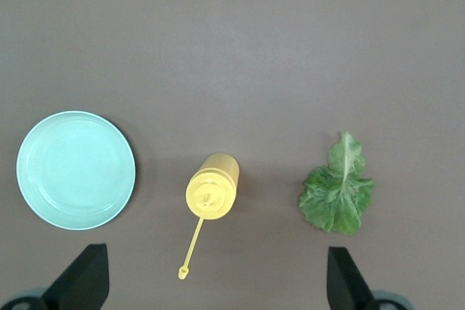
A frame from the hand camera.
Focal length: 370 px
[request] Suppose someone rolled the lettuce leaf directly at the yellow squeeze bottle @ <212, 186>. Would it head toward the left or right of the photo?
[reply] left
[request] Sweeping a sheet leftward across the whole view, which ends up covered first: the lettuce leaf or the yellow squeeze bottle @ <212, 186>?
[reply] the lettuce leaf
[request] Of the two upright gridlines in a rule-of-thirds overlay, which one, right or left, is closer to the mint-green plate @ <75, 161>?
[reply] left
